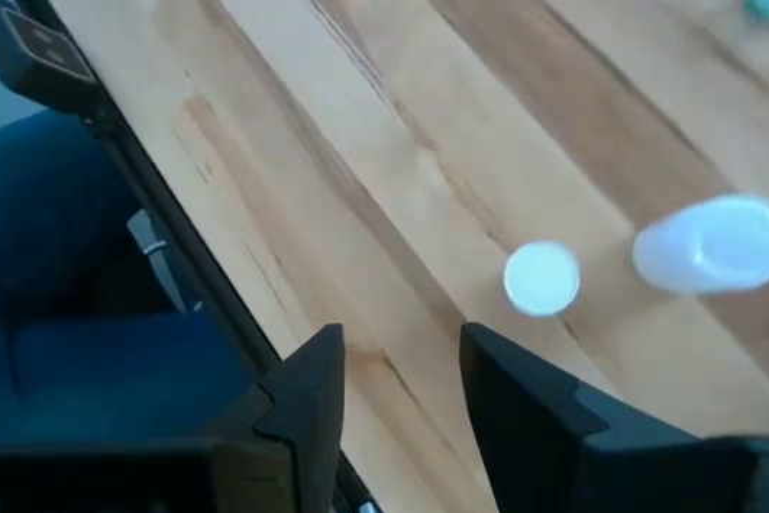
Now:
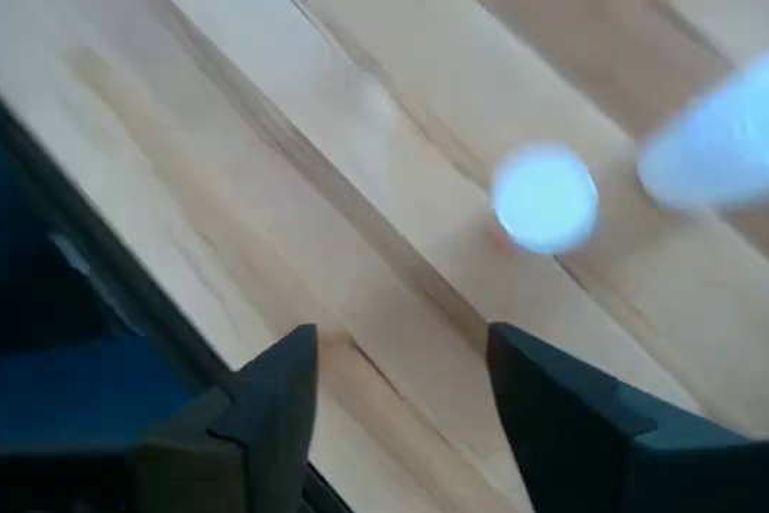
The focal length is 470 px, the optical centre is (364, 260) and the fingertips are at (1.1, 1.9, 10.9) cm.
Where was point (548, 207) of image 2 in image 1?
[541, 284]
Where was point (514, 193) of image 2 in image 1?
[517, 270]
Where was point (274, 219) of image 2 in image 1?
[334, 253]
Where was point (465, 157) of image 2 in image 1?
[496, 227]
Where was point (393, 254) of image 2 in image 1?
[425, 292]
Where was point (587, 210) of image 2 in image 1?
[571, 290]
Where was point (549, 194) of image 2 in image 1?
[544, 276]
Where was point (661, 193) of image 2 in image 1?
[648, 275]
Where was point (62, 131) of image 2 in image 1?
[172, 157]
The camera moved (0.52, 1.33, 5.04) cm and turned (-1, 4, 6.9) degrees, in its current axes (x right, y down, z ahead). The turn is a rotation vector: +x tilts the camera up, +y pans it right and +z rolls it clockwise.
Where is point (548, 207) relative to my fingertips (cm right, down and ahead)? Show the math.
Same point in image 1: (541, 284)
Lens distortion: small
Corrected for the turn = (541, 284) rotated by (1, -4, -6.9) degrees = (506, 256)
Parallax in y = 256 - 207 = 49 px
Pixels from centre = 256 - 260 = -4 px
Depth = (focal length * move down - pixels from centre * move ahead) / parallax = (470 * 1.33 - (-4) * 5.04) / 49 = (625.1 - (-20.16)) / 49 = 645.26 / 49 = 13.2 cm
Right of the camera = (x - centre x) * depth / focal length = (548 - 364) * 13.2 / 470 = 5.2 cm
Down from the camera = (y - centre y) * depth / focal length = (207 - 260) * 13.2 / 470 = -1.5 cm
From the fingertips = (right, down, depth) - fingertips = (5.2, -1.5, 13.2) - (1.1, 1.9, 10.9) = (4.1, -3.4, 2.3) cm
Between the fingers? no
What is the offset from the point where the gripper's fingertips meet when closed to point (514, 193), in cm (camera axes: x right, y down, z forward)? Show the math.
Same point in image 1: (517, 270)
Lens distortion: small
Corrected for the turn = (517, 270) rotated by (1, -4, -6.9) degrees = (481, 246)
Parallax in y = 246 - 193 = 53 px
Pixels from centre = 246 - 260 = -14 px
Depth = (focal length * move down - pixels from centre * move ahead) / parallax = (470 * 1.33 - (-14) * 5.04) / 53 = (625.1 - (-70.56)) / 53 = 695.66 / 53 = 13.1 cm
Right of the camera = (x - centre x) * depth / focal length = (514 - 364) * 13.1 / 470 = 4.2 cm
Down from the camera = (y - centre y) * depth / focal length = (193 - 260) * 13.1 / 470 = -1.9 cm
From the fingertips = (right, down, depth) - fingertips = (4.2, -1.9, 13.1) - (1.1, 1.9, 10.9) = (3.1, -3.8, 2.2) cm
Between the fingers? no
